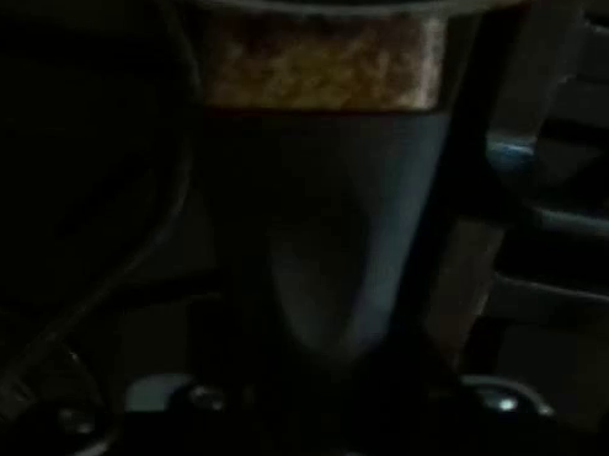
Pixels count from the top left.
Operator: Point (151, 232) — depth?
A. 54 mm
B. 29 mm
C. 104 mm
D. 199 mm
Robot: D
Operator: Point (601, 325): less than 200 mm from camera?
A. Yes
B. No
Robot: B
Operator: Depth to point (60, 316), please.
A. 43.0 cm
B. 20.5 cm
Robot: B
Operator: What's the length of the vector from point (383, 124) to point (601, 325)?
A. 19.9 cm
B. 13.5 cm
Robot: B
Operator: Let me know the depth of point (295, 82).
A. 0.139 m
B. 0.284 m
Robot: A
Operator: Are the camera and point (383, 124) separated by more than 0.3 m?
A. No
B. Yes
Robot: A
